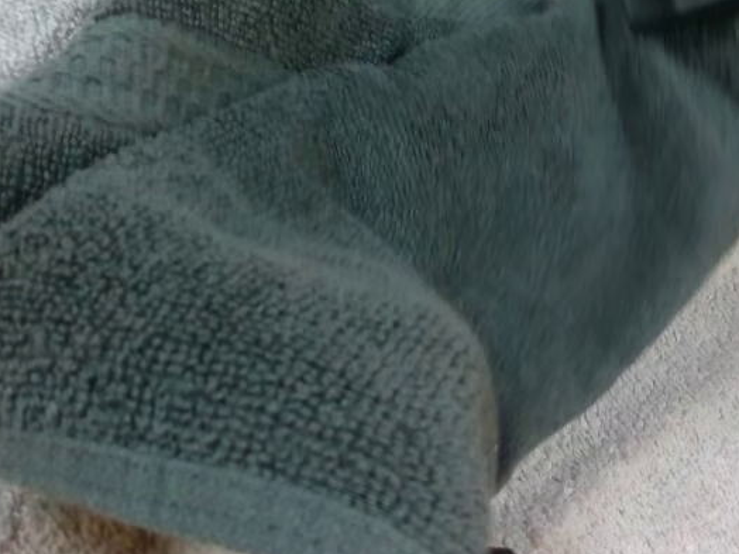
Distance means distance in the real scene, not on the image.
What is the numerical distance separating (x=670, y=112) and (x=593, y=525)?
0.436 feet

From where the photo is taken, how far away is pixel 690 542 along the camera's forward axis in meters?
0.262

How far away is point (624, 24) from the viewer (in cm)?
16.5

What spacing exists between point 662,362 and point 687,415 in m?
0.019

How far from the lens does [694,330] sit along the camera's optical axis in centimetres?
27.1

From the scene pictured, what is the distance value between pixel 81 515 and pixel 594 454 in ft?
0.463

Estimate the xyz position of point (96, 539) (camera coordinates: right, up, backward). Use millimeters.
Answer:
(-59, -57, -190)

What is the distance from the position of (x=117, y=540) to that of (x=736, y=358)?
0.198 meters

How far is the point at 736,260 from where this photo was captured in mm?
282

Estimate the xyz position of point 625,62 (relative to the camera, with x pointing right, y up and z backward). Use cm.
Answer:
(4.9, 4.1, -16.4)

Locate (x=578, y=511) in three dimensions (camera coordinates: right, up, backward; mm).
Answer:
(60, -67, -244)

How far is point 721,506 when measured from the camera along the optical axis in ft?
0.882

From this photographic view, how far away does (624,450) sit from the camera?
253 millimetres

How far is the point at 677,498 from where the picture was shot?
0.261 meters

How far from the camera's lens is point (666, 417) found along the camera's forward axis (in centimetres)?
26.2

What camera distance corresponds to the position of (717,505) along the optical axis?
0.268 meters
